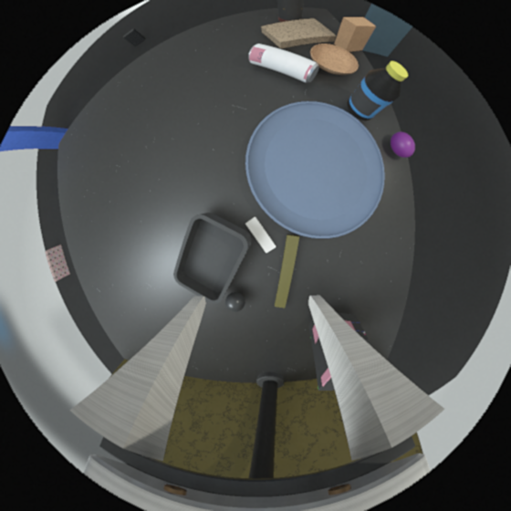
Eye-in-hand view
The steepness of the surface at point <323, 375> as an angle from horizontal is 89 deg.
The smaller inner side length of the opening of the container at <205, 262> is 4.1 inches.
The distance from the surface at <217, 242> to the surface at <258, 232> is 3.3 inches.
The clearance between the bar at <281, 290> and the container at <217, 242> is 2.6 inches.
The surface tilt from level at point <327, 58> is 2 deg.
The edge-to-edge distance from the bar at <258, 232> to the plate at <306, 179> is 1.1 inches.
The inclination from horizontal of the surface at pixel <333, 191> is 0 deg.
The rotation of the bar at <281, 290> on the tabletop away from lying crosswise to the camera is 84 deg.
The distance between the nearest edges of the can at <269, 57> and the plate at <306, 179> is 2.1 inches.
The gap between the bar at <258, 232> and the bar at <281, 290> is 0.7 inches.
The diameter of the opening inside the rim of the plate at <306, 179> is 10.0 inches.
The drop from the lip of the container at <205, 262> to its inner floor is 1.3 inches.
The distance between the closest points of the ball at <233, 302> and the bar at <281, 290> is 2.5 inches.
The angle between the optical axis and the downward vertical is 20 deg.
